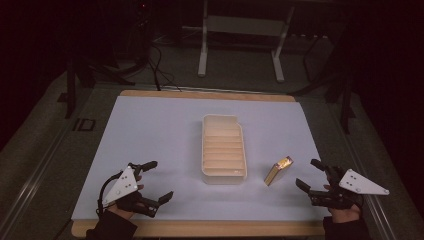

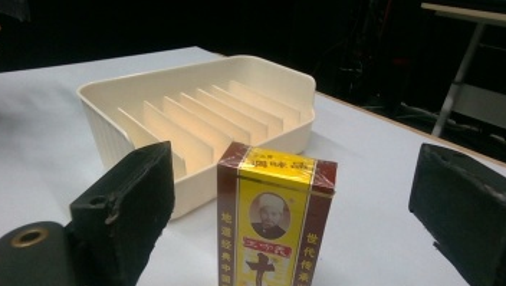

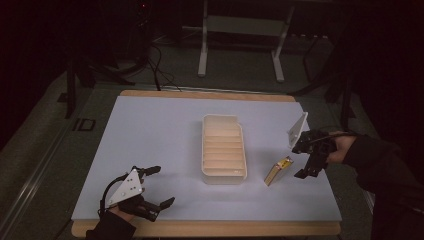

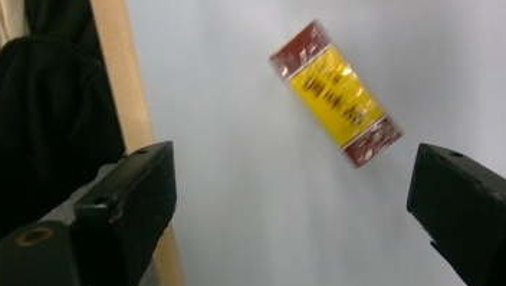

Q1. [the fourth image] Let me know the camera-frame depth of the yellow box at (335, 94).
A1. ~12.5 centimeters.

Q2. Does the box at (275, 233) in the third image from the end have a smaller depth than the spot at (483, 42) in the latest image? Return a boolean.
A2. True

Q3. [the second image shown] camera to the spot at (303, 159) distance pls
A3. ~16.3 centimeters.

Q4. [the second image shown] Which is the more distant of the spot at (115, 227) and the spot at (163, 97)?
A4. The spot at (163, 97).

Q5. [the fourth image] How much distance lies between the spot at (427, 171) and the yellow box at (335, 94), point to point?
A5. ~4.9 centimeters.

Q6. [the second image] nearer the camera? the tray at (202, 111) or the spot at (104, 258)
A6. The spot at (104, 258).

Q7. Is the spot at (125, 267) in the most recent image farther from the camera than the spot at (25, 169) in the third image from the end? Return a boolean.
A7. False

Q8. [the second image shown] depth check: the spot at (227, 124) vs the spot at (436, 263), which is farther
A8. The spot at (227, 124).

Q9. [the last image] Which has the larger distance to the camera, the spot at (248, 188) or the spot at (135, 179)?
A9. The spot at (248, 188).

